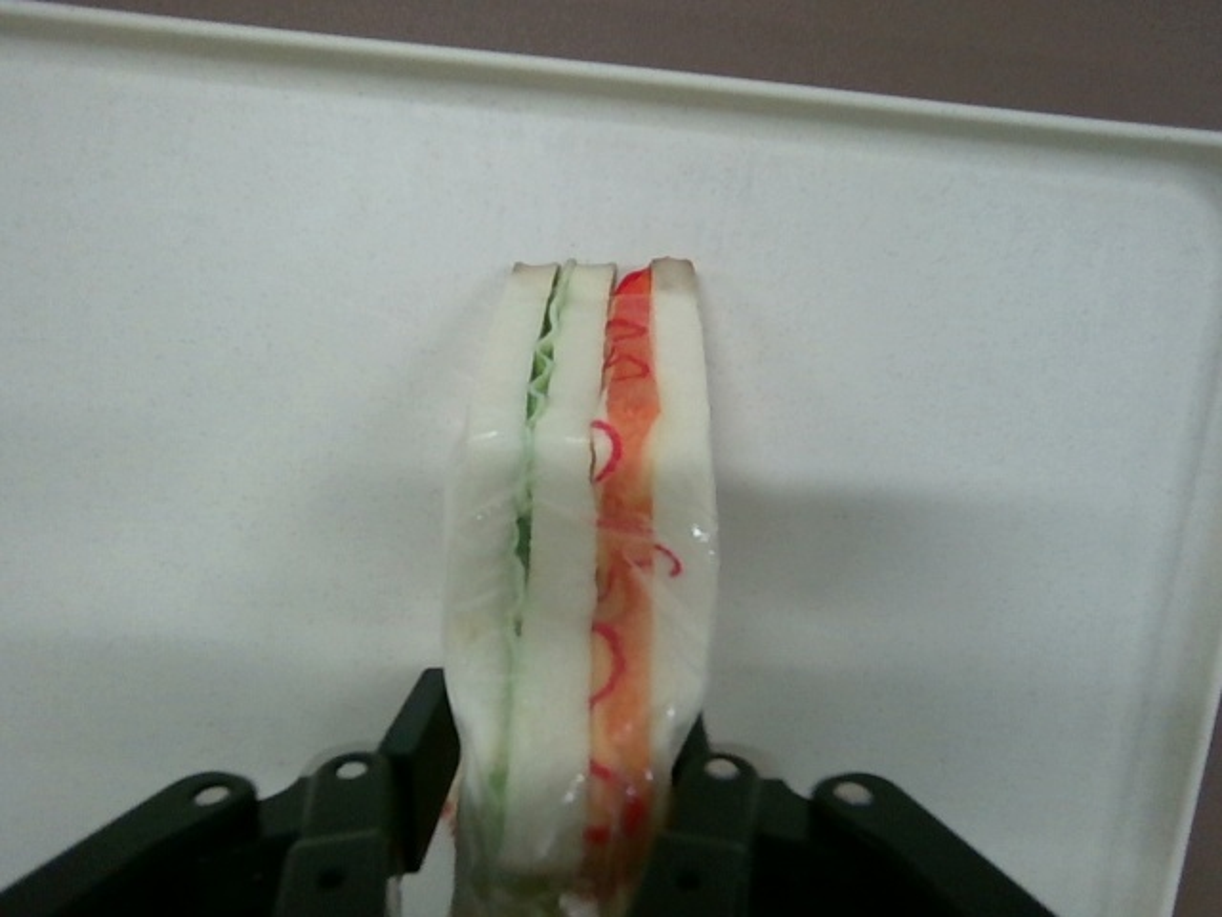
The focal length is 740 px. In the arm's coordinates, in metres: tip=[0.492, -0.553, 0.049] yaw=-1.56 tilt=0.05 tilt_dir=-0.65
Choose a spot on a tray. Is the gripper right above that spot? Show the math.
Tray: pixel (264, 230)
Spot straight below the gripper: (561, 705)
Error right in the image ≈ -0.075 m
Error up in the image ≈ 0.110 m
Image right, in the arm's axes = (cos(yaw), sin(yaw)) = (cos(-1.56), sin(-1.56)) = (0.011, -1.000)
Image up, in the arm's axes = (-sin(yaw), cos(yaw)) = (1.000, 0.011)
Move = error right · image right + error up · image up = -0.075 · (0.011, -1.000) + 0.110 · (1.000, 0.011) = (0.109, 0.076) m
New position = tip + move = (0.492, -0.553) + (0.109, 0.076) = (0.601, -0.477) m
Length of the move = √(0.109² + 0.076²) = 0.133 m
Lined up (within 0.02 m)? 0.133 ≥ 0.02, so no
